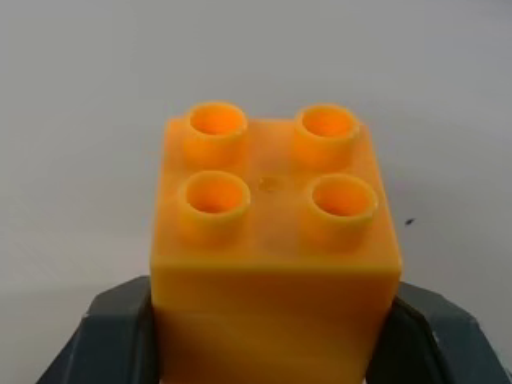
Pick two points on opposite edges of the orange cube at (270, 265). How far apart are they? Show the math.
Real span: about 3.1 cm
Edges: (150, 262), (400, 269)
Span in the image = sqrt((400 - 150)^2 + (269 - 262)^2) = 250 px
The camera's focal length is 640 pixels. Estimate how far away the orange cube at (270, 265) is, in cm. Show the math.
Depth = focal length * real span / span in the image = 640 * 3.1 / 250 = 7.9 cm
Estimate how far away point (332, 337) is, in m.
0.088
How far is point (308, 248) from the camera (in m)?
0.082
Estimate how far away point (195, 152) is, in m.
0.093
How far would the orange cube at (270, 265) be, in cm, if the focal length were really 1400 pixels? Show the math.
Depth = focal length * real span / span in the image = 1400 * 3.1 / 250 = 17.4 cm
